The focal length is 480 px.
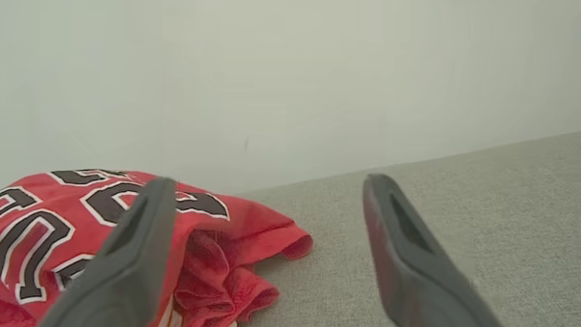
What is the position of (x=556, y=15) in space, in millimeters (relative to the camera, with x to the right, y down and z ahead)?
(310, -171, 549)

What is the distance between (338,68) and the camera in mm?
595

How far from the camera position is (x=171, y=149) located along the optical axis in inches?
25.71

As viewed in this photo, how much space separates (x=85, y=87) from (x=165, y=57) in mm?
120

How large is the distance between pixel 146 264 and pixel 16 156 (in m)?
0.693

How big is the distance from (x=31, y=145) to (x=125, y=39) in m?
0.215

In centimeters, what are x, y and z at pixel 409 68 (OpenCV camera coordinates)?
(14.9, -11.8, 58.7)

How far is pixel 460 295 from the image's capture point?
3.00 inches

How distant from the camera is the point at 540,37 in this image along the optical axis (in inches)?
22.03

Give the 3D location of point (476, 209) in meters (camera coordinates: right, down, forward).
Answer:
(0.141, 0.035, 0.355)

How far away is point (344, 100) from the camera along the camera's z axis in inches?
23.96

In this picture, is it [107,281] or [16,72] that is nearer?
[107,281]

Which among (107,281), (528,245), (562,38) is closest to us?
(107,281)

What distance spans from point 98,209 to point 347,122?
0.419 metres

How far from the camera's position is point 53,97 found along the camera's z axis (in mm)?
637

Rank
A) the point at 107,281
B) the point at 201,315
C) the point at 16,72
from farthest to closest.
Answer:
the point at 16,72 > the point at 201,315 > the point at 107,281

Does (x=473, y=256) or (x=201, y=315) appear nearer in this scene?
(x=201, y=315)

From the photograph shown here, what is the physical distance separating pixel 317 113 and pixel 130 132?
10.13 inches

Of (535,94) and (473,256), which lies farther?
(535,94)

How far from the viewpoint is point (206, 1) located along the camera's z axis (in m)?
0.578

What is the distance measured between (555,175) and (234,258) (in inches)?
10.62

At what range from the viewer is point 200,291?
0.898 ft

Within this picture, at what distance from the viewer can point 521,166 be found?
1.341 ft
